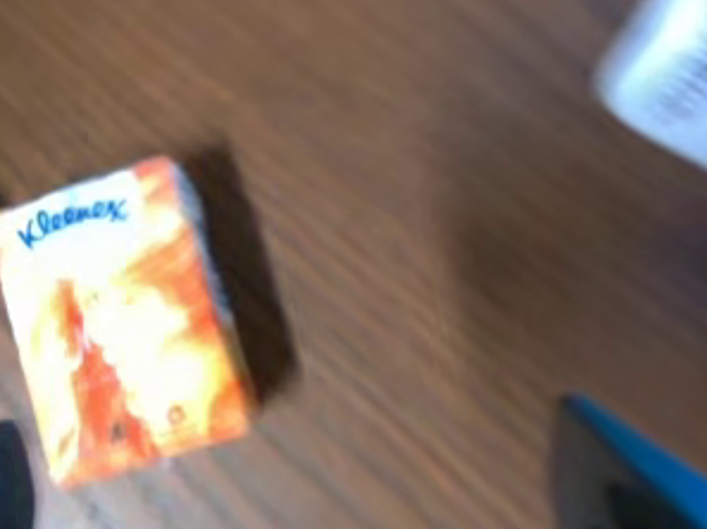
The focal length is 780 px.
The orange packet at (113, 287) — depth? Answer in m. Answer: Looks like 0.194 meters.
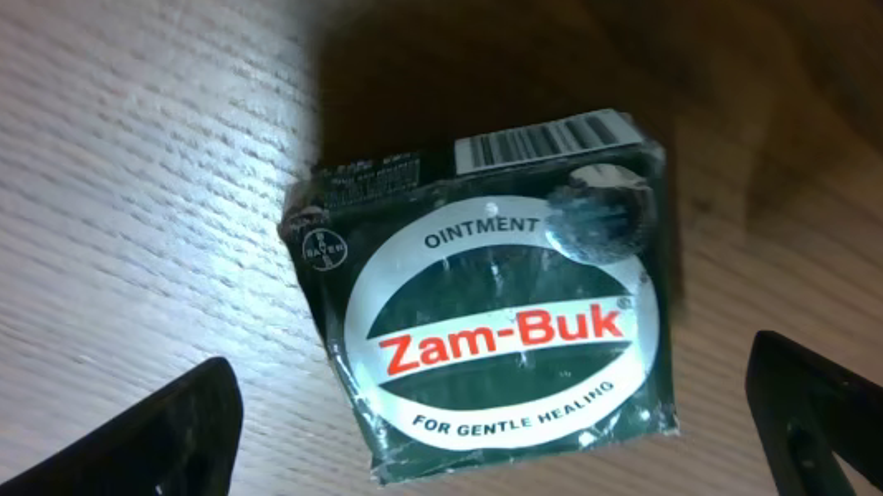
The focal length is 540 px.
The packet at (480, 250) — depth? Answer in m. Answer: Looks like 0.086 meters.
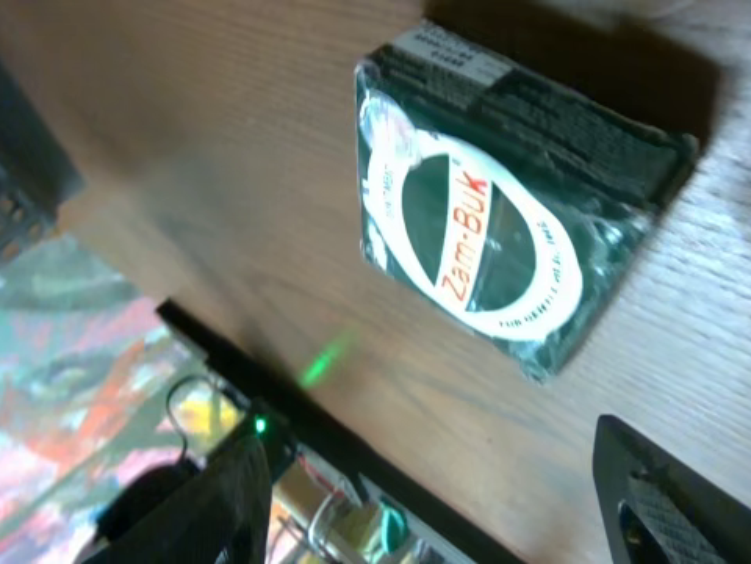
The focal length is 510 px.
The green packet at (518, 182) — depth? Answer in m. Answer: Looks like 0.084 meters.
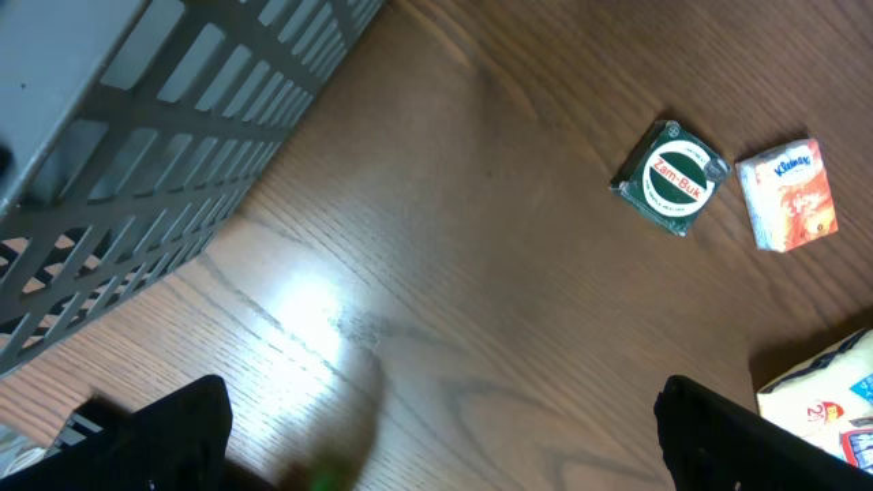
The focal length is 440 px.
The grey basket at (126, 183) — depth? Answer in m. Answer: Looks like 0.147 meters.
